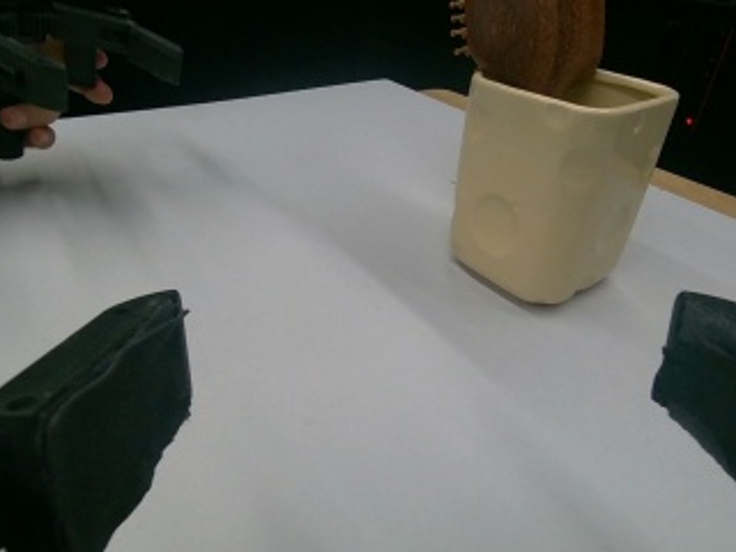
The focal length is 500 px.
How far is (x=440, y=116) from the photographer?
0.551 meters

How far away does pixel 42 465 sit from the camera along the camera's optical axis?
5.6 cm

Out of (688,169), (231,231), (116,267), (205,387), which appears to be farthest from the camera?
(688,169)

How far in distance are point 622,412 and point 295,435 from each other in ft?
0.460

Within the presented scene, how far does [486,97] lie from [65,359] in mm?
222

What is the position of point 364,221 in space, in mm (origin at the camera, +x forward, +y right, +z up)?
(348, -2, 37)

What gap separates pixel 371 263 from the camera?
0.305 m

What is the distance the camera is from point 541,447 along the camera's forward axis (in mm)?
199

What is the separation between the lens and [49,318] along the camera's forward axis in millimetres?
256

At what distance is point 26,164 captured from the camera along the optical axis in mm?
407

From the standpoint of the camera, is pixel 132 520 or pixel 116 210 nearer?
pixel 132 520

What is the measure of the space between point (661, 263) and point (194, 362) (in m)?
0.287

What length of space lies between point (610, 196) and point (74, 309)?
0.275 metres

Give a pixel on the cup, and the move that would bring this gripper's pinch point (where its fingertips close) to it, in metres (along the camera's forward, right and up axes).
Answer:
[553,182], offset (0.115, 0.074, 0.049)

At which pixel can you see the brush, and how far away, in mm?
(530, 40), 239 mm

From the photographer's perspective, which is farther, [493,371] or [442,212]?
[442,212]

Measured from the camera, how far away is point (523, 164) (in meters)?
0.235

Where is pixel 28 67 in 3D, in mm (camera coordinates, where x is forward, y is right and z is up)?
(244, -164, 101)

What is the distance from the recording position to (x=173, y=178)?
395mm
